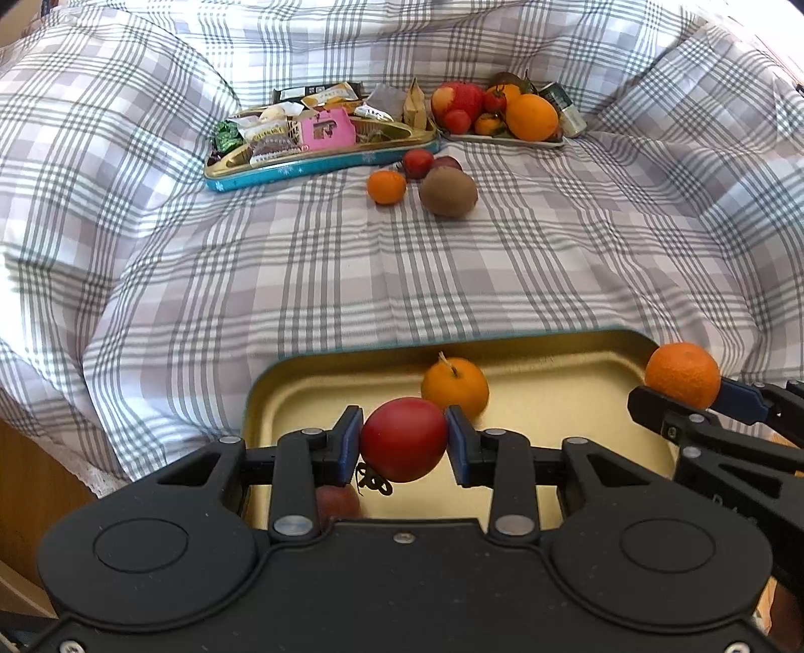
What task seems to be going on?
A gripper seems to be moving a tomato to or from a gold tray.
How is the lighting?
Bright, like daylight.
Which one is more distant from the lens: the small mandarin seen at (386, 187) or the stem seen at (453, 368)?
the small mandarin
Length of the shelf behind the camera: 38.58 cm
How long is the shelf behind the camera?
The shelf behind the camera is 38.58 cm long.
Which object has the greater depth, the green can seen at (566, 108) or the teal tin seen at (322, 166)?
the green can
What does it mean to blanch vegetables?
Boil briefly, then chill in ice water.
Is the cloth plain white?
No, it's checked.
